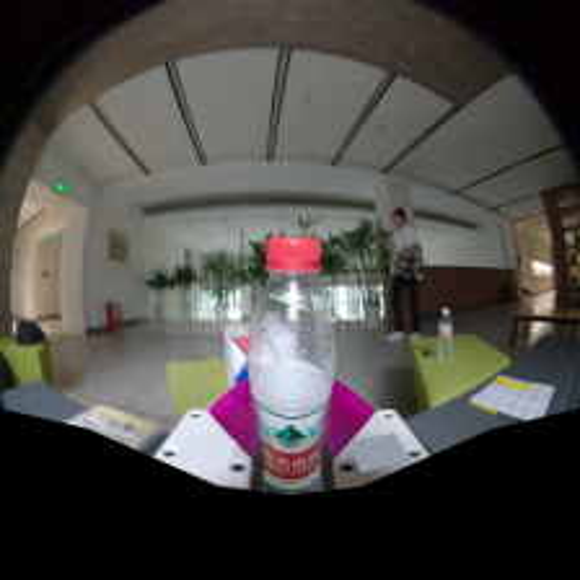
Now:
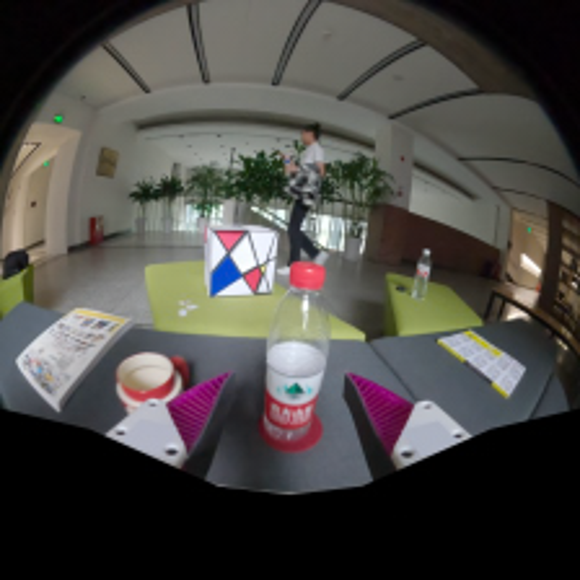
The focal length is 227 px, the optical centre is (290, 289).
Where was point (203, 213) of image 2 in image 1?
[220, 300]
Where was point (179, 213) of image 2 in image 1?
[197, 300]
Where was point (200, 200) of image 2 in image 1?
[216, 287]
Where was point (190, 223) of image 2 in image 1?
[208, 310]
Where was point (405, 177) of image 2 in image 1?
[409, 230]
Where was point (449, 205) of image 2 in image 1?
[456, 245]
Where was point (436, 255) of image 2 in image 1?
[454, 299]
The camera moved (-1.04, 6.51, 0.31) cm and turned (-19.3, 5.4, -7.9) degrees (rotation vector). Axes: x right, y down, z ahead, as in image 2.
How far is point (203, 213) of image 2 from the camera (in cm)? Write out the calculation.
In image 1: (220, 300)
Lens distortion: too large to triangulate
Depth by eye: about 531.1 cm
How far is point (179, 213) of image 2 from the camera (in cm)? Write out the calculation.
In image 1: (197, 300)
Lens distortion: too large to triangulate
Depth by eye: about 583.4 cm
